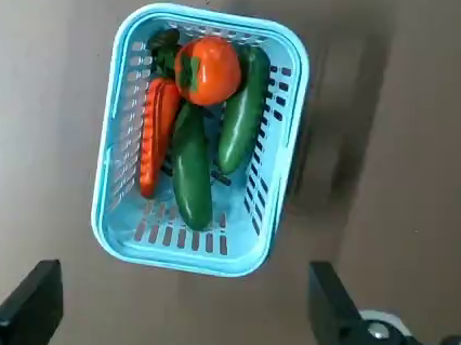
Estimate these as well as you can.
In your own frame, how far and which ways do you need to move to touch the tomato at (208, 70)? In millimeters, please.
Answer:
4 mm right, 71 mm up and 342 mm forward
How far is the shopping basket at (114, 213) displaced sideways from the gripper fingers? In millimeters, please.
Answer:
106 mm left
What forward distance along the approach axis separates the fingertips from the shopping basket at (114, 213)? In millimeters, please.
Answer:
325 mm
